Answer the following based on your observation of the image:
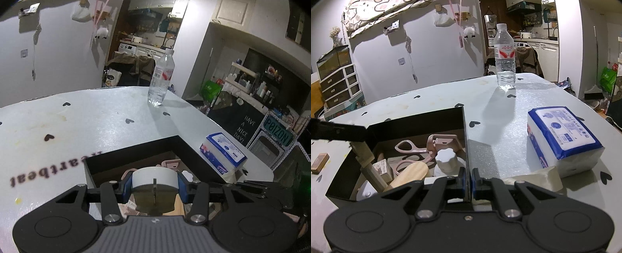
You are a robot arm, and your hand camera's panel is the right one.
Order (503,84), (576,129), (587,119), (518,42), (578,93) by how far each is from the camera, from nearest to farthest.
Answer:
(576,129) → (587,119) → (503,84) → (578,93) → (518,42)

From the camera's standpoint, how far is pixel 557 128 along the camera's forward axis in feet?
0.587

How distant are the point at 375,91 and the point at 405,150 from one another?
1.176 m

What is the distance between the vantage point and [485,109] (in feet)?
1.215

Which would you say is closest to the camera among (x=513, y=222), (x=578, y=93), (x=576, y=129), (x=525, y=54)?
(x=513, y=222)

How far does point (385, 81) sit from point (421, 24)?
0.562 metres

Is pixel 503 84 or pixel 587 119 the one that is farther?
pixel 503 84

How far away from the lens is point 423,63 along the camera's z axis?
108.1cm

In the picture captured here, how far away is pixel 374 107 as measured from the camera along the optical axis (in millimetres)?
556

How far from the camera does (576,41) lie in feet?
3.392

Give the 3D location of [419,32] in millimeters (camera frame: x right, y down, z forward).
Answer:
(-363, -728, 939)

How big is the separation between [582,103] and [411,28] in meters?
1.184

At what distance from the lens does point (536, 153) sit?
0.721 feet

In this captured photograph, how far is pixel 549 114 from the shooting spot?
0.680 feet

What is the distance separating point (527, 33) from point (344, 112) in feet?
9.242

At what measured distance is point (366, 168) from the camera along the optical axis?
0.487ft

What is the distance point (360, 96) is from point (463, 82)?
1.059 m

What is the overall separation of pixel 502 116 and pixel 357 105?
1.238m

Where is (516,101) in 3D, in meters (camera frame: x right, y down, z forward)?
(0.135, -0.070, 0.387)

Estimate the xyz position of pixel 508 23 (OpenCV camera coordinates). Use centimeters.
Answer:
(89.3, -224.6, 256.4)

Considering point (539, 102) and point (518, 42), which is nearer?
point (539, 102)

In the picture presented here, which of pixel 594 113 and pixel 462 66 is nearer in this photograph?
pixel 594 113

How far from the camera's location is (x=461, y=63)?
1114mm
